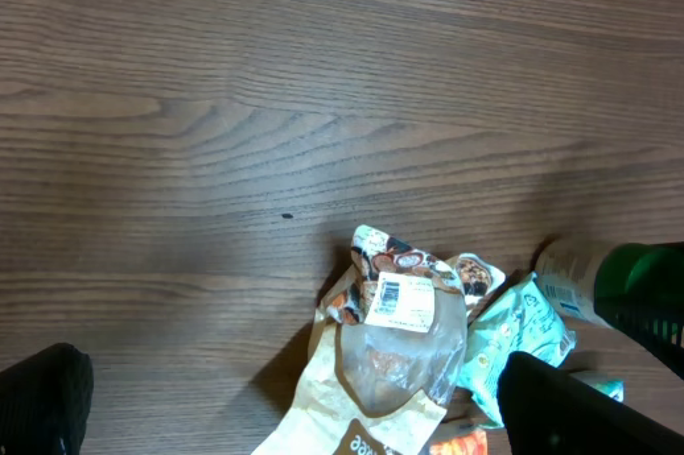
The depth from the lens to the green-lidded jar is 33 cm.
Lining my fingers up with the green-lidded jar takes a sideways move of 23 cm right.
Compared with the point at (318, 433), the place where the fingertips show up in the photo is higher.
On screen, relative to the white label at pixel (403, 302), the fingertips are lower.
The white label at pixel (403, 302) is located 21 cm from the end effector's fingertips.
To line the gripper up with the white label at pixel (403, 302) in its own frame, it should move 8 cm right and 11 cm down.
